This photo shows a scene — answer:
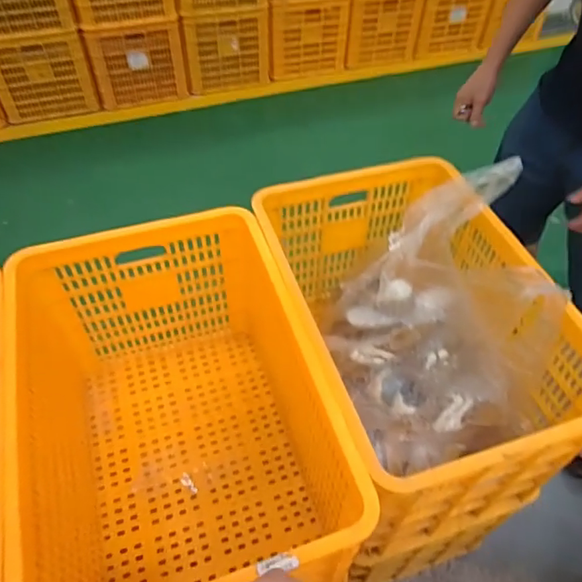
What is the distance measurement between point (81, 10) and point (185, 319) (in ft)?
5.607

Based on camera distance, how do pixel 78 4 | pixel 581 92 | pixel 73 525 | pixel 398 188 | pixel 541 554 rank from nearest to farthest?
1. pixel 73 525
2. pixel 581 92
3. pixel 398 188
4. pixel 541 554
5. pixel 78 4

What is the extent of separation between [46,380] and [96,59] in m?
1.935

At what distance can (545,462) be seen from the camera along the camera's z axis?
83.9 cm

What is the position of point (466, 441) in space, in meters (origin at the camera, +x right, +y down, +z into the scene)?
(0.330, 0.282, 0.949)

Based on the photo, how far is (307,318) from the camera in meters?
0.777

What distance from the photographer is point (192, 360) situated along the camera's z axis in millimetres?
1158

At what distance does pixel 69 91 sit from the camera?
2.365 metres

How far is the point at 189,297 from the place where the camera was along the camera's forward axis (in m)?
1.077

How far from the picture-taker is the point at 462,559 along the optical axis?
4.090ft

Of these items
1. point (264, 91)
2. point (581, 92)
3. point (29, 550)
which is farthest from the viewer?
point (264, 91)

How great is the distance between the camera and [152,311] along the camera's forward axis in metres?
1.081

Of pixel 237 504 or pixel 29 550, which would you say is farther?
pixel 237 504

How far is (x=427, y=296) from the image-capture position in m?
0.996

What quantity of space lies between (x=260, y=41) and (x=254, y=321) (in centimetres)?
185.5

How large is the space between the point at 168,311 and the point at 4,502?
1.757 feet

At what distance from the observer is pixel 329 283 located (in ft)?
4.033

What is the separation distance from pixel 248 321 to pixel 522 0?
2.830ft

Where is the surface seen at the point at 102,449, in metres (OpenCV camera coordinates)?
(-0.375, 0.316, 1.026)

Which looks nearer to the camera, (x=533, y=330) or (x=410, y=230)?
(x=533, y=330)

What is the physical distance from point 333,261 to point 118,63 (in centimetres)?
173.8

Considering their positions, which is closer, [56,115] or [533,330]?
[533,330]

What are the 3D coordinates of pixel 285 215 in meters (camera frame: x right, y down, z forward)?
(-0.011, -0.149, 1.031)
